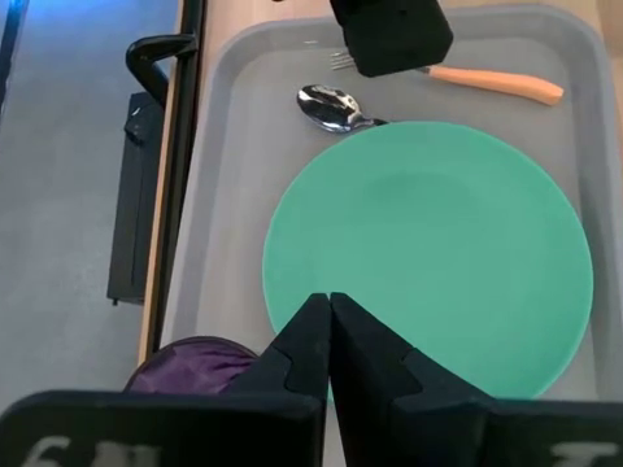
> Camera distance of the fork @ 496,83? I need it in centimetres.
Its depth is about 38.3 cm.
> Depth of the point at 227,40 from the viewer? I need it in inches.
17.9 in or so.
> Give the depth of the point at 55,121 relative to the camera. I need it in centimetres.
Close to 156.8 cm.
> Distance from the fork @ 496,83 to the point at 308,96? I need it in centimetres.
The distance is about 16.8 cm.
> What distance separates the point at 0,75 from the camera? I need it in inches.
It's about 66.3 in away.
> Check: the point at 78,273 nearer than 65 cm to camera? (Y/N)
N.
